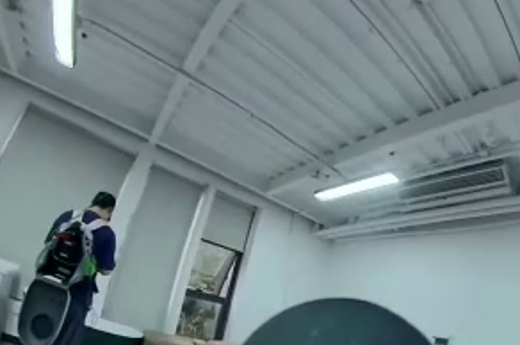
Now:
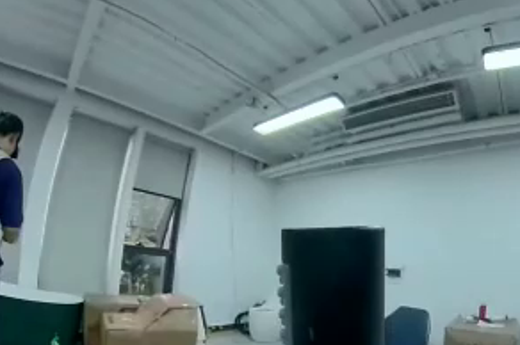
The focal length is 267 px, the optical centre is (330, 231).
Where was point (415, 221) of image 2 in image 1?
[463, 289]
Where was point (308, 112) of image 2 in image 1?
[366, 184]
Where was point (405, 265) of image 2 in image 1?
[452, 335]
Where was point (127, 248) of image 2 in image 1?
[188, 292]
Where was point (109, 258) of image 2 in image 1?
[171, 300]
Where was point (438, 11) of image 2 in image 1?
[487, 96]
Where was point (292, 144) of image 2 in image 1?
[349, 209]
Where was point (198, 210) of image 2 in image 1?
[257, 264]
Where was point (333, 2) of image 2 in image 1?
[392, 90]
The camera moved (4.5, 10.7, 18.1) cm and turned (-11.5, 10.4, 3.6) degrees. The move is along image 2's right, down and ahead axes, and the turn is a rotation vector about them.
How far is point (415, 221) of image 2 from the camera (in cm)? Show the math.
Same point in image 1: (463, 289)
Lens distortion: too large to triangulate
Depth by eye ≈ 306.7 cm
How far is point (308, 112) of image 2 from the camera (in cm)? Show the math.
Same point in image 1: (366, 184)
Lens distortion: too large to triangulate
Depth by eye ≈ 248.2 cm
